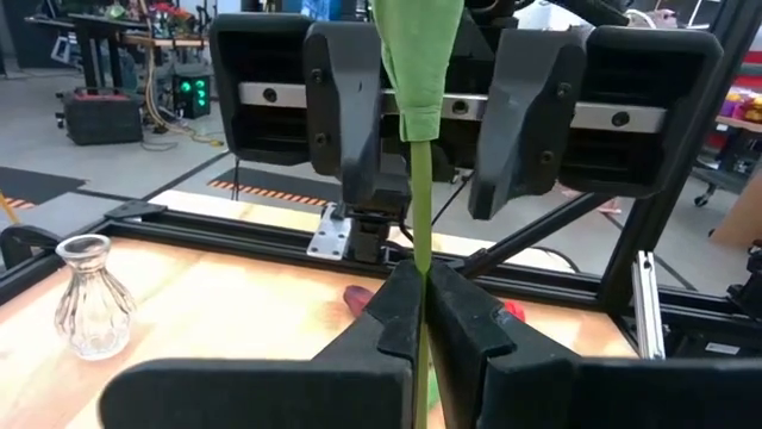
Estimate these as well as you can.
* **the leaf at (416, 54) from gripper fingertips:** 0.06 metres.
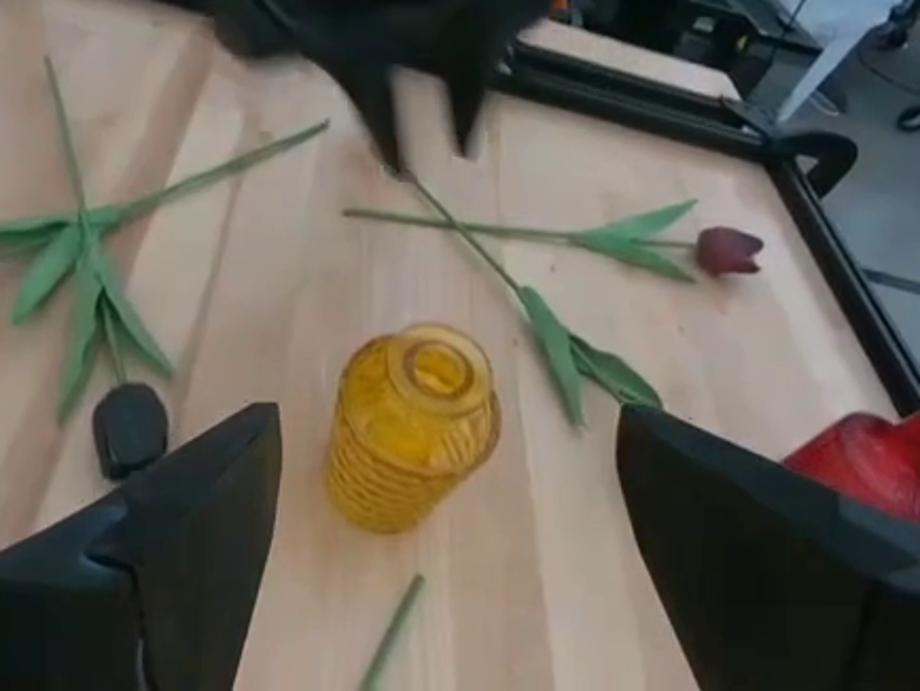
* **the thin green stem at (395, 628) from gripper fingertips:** 0.23 metres.
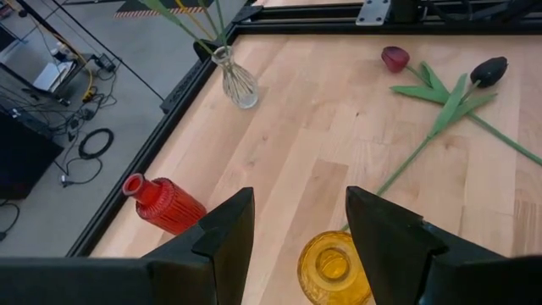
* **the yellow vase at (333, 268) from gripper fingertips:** 0.15 metres.
